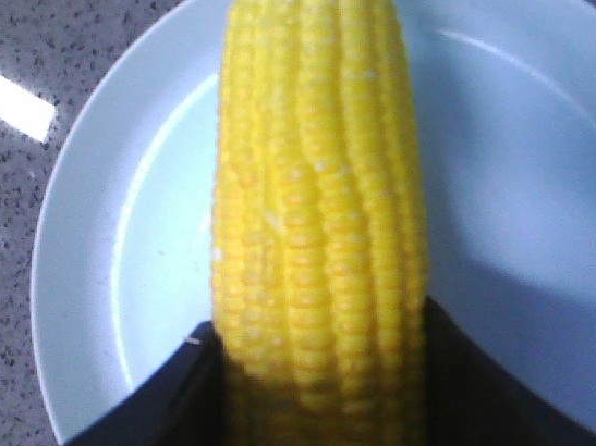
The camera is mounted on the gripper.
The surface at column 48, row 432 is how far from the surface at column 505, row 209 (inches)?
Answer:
6.4
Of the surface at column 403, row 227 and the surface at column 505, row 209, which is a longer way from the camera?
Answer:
surface at column 505, row 209
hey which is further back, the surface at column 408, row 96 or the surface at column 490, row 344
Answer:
surface at column 490, row 344
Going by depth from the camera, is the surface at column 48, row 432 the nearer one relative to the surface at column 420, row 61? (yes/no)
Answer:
No
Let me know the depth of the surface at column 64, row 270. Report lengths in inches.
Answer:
6.5
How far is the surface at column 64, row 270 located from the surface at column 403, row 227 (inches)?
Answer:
4.2
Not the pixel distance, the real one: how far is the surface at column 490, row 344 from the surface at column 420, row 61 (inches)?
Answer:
3.1
